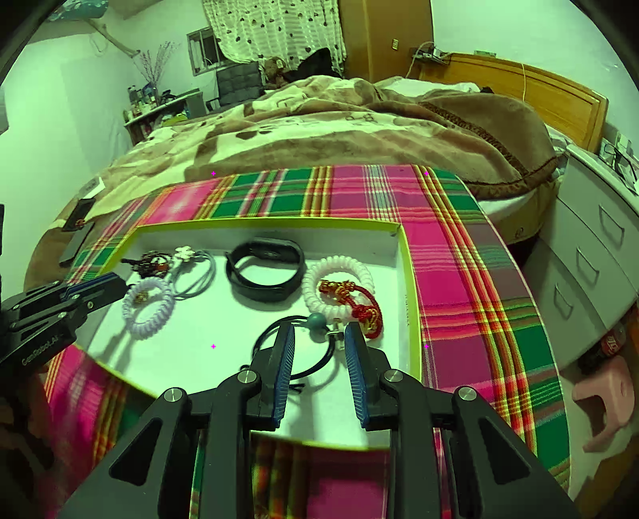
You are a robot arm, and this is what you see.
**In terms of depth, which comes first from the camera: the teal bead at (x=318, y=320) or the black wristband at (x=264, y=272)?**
That's the teal bead.

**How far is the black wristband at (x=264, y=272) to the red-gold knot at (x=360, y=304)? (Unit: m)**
About 0.085m apart.

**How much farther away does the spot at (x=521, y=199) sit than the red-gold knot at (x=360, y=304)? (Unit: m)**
I'd say 0.273m.

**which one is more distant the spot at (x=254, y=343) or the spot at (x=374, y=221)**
Farther: the spot at (x=374, y=221)

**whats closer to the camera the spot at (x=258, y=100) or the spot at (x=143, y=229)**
It's the spot at (x=143, y=229).

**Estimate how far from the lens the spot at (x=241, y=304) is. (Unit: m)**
It's roughly 0.177m from the lens.

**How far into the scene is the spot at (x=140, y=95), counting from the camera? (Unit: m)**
It's about 1.547m away.

